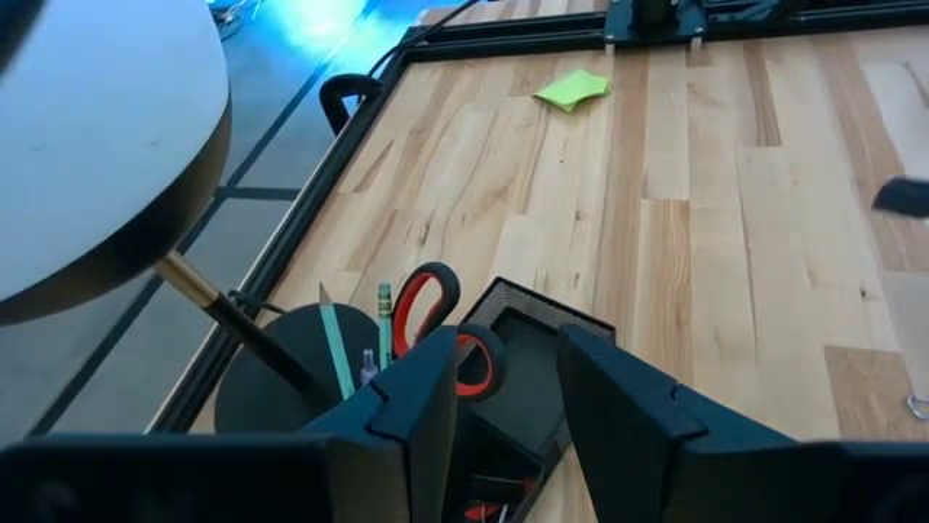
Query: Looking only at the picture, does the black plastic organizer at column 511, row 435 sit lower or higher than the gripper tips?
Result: In the picture, the black plastic organizer at column 511, row 435 appears lower than the gripper tips.
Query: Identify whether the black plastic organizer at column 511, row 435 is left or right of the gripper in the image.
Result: Pretty sure it's right.
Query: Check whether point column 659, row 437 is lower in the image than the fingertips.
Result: Yes.
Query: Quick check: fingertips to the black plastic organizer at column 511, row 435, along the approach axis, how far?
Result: Looks like 182 mm.
